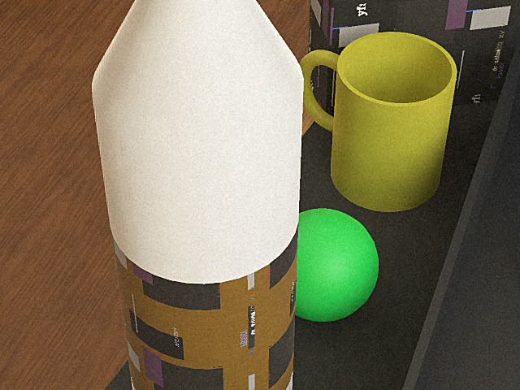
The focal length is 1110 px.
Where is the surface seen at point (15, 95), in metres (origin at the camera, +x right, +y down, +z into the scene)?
(-0.463, -0.188, 2.094)

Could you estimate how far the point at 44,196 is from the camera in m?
1.904

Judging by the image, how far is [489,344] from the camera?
0.650 meters

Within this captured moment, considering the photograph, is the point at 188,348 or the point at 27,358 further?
the point at 27,358

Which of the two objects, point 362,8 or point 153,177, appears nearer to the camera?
point 153,177

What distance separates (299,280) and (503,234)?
16.2cm

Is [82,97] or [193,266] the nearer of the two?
[193,266]

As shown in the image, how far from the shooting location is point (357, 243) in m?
0.630

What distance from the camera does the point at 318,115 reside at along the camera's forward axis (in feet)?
2.487

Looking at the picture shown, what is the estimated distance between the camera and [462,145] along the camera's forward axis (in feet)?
2.550

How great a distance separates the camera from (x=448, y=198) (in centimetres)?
74.0

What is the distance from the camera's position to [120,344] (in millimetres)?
1681

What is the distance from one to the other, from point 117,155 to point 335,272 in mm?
208

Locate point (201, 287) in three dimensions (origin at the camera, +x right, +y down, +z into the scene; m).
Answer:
(-0.026, 0.040, 0.486)

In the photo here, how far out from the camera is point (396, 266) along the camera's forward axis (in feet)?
2.288

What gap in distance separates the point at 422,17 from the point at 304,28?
59.76 inches

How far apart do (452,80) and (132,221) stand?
0.940ft
